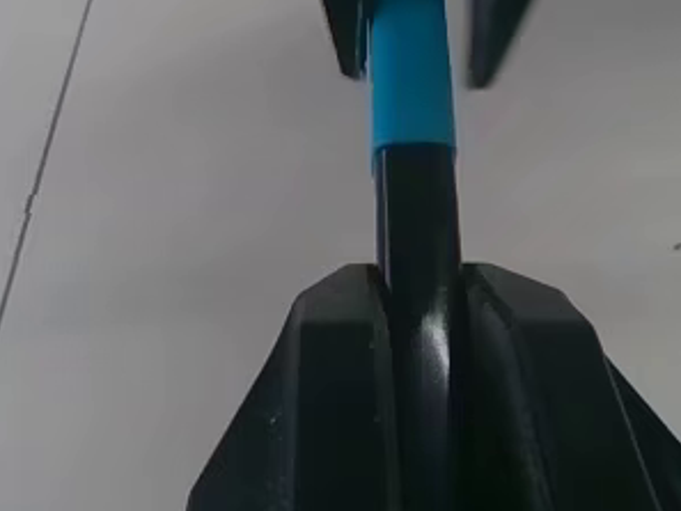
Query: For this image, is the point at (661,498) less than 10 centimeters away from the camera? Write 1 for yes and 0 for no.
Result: 1
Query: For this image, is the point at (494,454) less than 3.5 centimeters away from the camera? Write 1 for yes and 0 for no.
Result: 0
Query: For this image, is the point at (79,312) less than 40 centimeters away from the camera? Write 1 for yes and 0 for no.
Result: 1
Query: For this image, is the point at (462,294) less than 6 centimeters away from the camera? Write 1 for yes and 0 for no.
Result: 0
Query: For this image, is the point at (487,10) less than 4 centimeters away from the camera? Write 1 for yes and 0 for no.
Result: 0
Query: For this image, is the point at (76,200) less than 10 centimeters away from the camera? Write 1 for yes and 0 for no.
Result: 0
